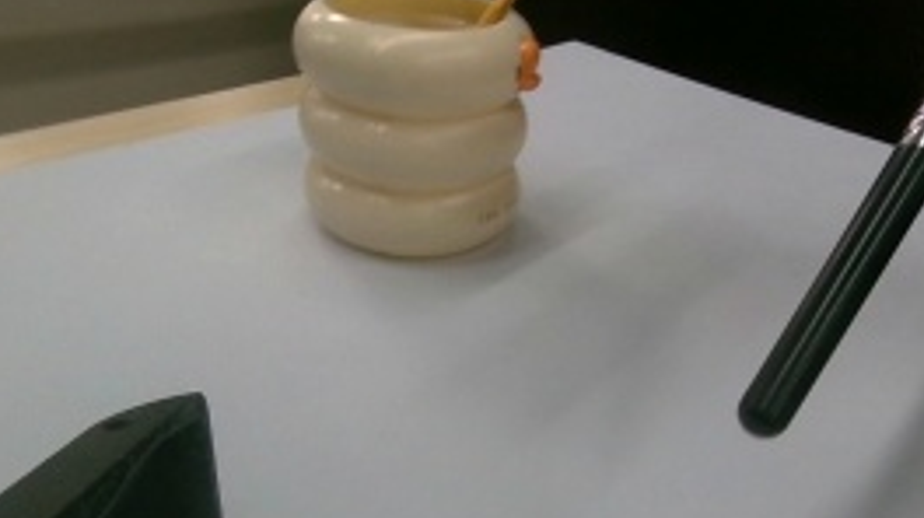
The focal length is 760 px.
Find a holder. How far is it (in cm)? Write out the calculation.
Pixel: (411, 117)
Opposite edges: (302, 106), (523, 106)
Span in the image = 523 − 302 = 221 px
Actual span ≈ 9.4 cm
Depth = focal length × actual span ÷ span in the image = 760 × 9.4 ÷ 221 = 32.3 cm
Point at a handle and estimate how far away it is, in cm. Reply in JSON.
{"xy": [852, 281], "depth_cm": 16.7}
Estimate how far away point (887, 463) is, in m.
0.268
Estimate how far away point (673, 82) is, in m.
0.594
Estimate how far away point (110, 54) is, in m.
1.425
